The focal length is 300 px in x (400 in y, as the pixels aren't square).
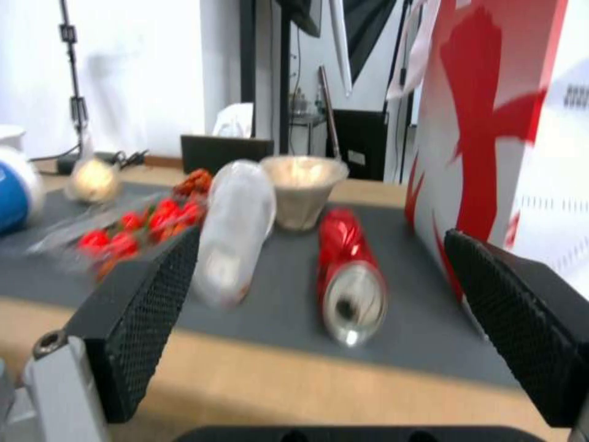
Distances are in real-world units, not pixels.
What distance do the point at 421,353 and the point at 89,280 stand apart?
353mm

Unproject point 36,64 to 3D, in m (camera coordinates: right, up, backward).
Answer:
(-0.854, 0.386, -0.972)

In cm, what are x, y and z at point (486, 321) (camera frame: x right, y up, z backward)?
(6.4, -2.5, -10.0)

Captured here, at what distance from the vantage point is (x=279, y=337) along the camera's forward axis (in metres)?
0.27

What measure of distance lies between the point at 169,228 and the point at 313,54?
2.64 metres

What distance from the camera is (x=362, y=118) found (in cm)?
267.8

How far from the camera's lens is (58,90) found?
3.196ft

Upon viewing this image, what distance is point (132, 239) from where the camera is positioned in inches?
14.23

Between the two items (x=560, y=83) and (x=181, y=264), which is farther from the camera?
(x=560, y=83)

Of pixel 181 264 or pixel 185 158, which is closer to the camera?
pixel 181 264

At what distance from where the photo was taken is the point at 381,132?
8.538 feet

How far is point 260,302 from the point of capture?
1.020 feet

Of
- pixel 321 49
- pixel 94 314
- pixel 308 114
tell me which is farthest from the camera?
pixel 321 49

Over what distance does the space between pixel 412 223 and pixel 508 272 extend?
40.9 cm

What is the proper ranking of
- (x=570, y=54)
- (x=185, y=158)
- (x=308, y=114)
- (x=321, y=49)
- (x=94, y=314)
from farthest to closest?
(x=321, y=49), (x=308, y=114), (x=185, y=158), (x=570, y=54), (x=94, y=314)

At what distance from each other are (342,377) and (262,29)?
105.4 centimetres

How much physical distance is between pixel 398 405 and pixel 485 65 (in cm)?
24.0

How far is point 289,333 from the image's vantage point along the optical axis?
27.1cm

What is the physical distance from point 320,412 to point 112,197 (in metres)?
0.55

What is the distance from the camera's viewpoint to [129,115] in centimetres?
93.8

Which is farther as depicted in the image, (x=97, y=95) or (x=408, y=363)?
(x=97, y=95)

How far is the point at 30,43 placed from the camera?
96.0 cm

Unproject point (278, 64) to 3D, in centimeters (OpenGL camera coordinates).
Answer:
(-8.0, 51.2, -129.7)
